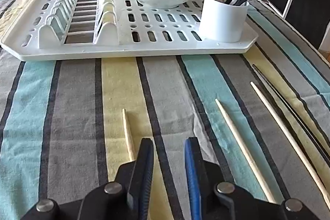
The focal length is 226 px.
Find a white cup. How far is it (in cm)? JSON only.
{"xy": [224, 20], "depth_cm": 30.1}
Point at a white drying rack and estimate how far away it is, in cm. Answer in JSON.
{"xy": [113, 47], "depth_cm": 27.7}
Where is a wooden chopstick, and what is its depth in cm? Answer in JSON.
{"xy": [129, 133], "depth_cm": 19.7}
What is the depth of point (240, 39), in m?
0.334
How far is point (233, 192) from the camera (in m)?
0.074
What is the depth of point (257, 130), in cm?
22.3
